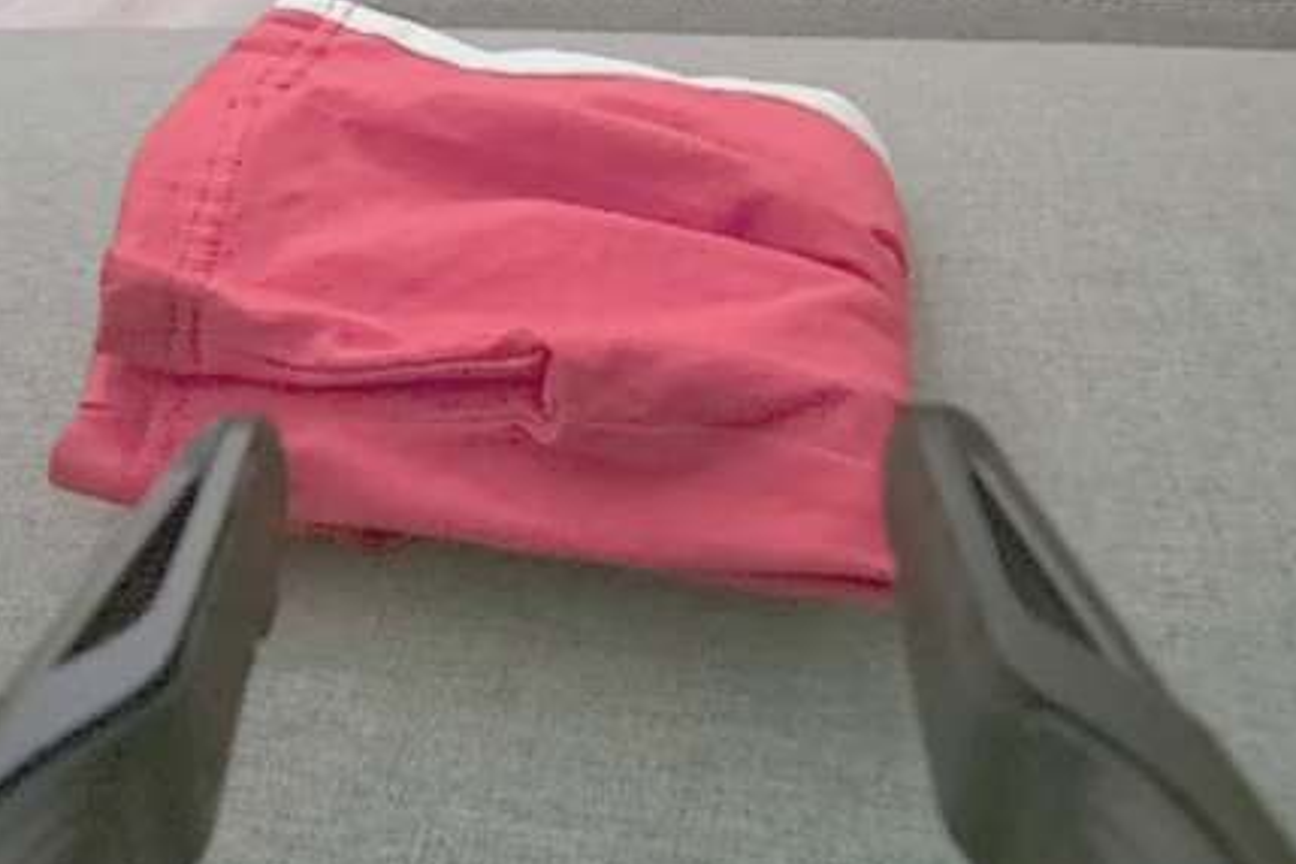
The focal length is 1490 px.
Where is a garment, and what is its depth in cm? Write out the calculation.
Location: (521, 270)
Opposite edges: (114, 233), (907, 345)
Size in pixels = √((907 - 114)² + (345 - 233)²) = 801 px
True size ≈ 14.3 cm
Depth = focal length · true size / size in pixels = 1490 · 14.3 / 801 = 26.6 cm
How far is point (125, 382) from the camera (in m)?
0.26
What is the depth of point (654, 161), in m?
0.28
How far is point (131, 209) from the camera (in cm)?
27.8
